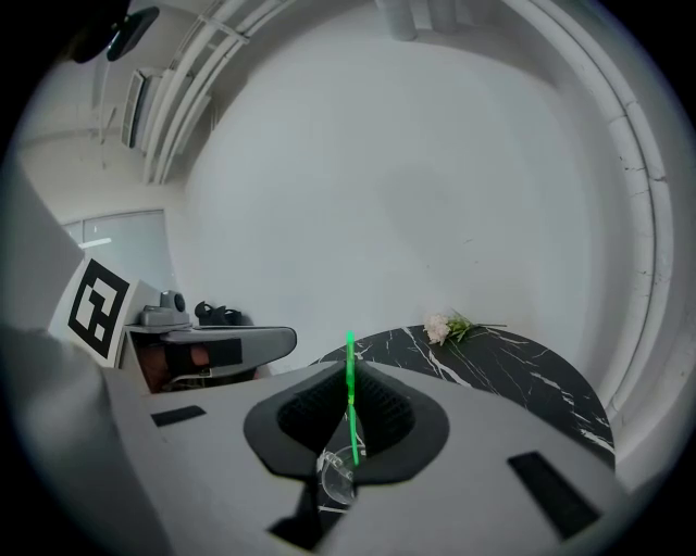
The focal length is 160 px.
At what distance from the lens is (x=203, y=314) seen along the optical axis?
1.589 meters

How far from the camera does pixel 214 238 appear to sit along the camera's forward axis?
49.36 inches

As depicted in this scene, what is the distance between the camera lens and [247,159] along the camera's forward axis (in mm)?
872

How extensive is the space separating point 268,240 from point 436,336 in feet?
3.265

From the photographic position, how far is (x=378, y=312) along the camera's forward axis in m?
0.721

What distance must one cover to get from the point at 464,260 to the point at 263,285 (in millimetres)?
1137

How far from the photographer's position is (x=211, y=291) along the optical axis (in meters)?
1.523

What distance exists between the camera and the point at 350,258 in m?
0.721

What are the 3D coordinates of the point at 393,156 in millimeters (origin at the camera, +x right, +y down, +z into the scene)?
(161, -468, 537)

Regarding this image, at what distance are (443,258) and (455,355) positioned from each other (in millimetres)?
333

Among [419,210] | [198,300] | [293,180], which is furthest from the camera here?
[198,300]

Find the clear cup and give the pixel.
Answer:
[336, 478]

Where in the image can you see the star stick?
(350, 396)

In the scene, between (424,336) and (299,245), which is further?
(299,245)

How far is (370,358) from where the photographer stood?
540 millimetres

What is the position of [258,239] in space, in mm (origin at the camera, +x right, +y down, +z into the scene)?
(-597, -258, 970)

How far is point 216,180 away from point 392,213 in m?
1.545

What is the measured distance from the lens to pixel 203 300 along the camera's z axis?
1.718m

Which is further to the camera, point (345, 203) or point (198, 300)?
point (198, 300)
